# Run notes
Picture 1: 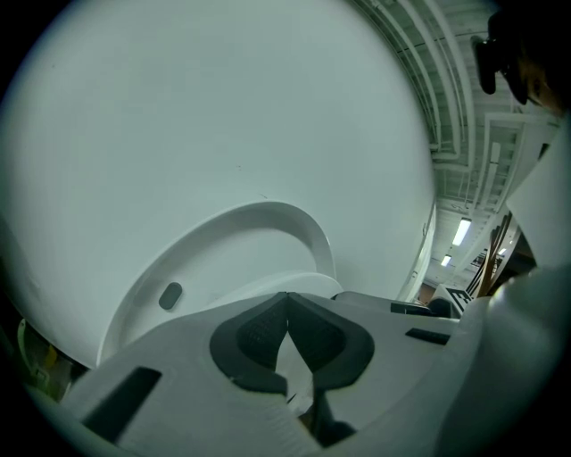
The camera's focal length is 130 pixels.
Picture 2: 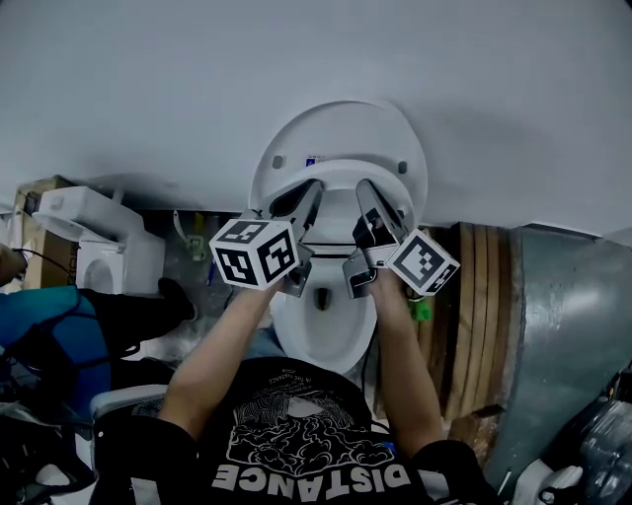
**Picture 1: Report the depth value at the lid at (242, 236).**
7.5 inches.

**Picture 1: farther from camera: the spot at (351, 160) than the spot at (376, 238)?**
No.

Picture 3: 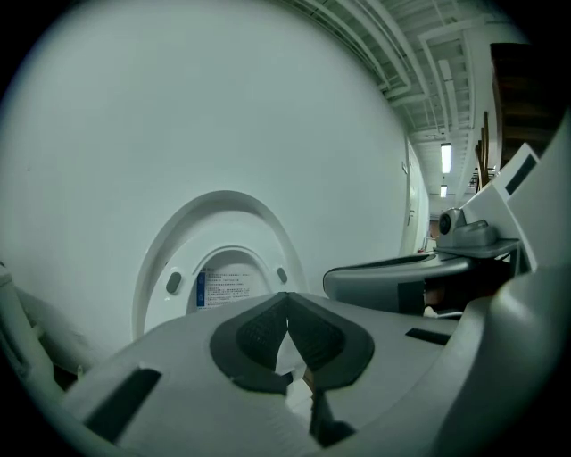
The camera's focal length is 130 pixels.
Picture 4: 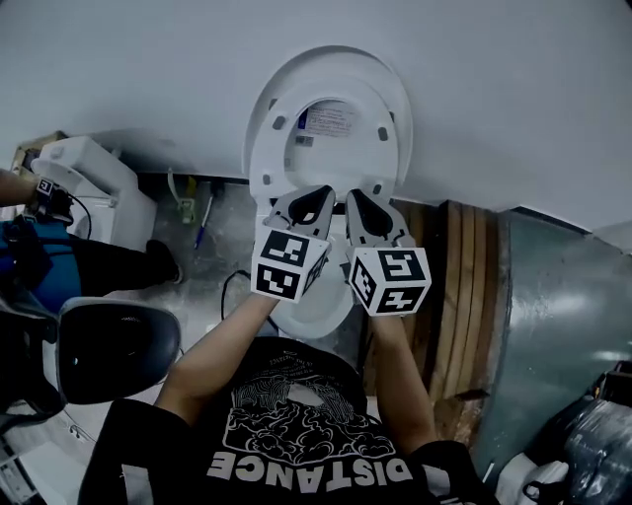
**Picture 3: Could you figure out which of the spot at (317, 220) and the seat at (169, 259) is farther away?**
The spot at (317, 220).

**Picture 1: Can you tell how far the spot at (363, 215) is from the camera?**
15.2 inches.

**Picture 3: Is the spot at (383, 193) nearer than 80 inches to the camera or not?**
Yes.

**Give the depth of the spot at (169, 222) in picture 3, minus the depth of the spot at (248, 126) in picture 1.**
1.1 inches.

